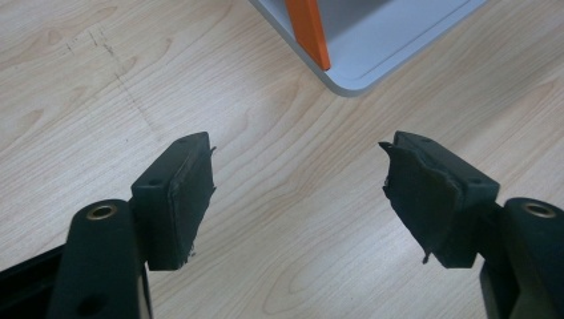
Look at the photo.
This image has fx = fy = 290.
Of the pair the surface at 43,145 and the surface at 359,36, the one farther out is the surface at 359,36.
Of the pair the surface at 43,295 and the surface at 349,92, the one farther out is the surface at 349,92.
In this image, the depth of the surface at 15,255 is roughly 19.6 cm.
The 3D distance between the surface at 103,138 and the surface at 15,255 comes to 9.6 cm.
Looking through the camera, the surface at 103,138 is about 22.3 cm away.
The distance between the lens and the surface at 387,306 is 20.0 cm.
